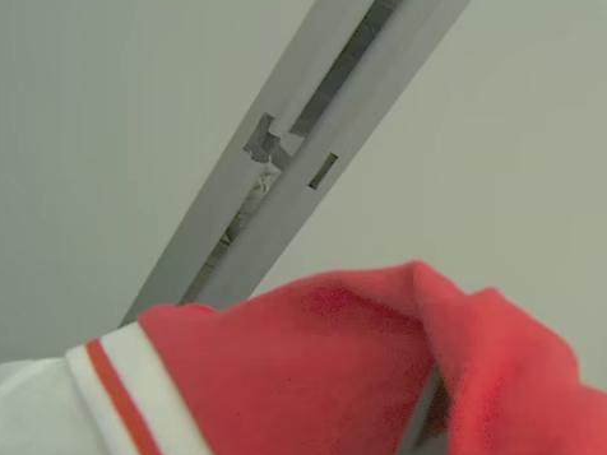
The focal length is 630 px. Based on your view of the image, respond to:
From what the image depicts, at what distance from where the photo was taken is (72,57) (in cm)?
46.7

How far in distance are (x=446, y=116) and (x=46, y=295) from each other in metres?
0.357

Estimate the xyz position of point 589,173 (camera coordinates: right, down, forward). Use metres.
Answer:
(0.252, -0.051, 0.526)

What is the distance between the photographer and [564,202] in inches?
21.29

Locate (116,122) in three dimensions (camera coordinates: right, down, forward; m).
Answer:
(-0.125, -0.071, 0.492)

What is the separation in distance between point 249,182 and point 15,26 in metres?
0.176

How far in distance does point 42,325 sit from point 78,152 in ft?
0.565

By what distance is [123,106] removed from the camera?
487mm

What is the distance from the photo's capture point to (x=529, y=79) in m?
0.480

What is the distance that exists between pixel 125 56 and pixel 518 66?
0.277m

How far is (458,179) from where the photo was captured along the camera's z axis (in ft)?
1.720

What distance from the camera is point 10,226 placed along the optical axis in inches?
20.98

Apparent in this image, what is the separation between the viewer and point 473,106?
491 mm

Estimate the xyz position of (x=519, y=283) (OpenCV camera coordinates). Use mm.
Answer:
(211, 53, 588)

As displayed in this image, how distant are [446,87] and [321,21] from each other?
0.337ft

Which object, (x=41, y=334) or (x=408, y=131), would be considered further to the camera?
(x=41, y=334)

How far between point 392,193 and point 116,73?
21.5cm

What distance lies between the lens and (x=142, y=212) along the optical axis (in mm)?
535

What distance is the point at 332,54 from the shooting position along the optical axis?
47.4cm

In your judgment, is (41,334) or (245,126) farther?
(41,334)
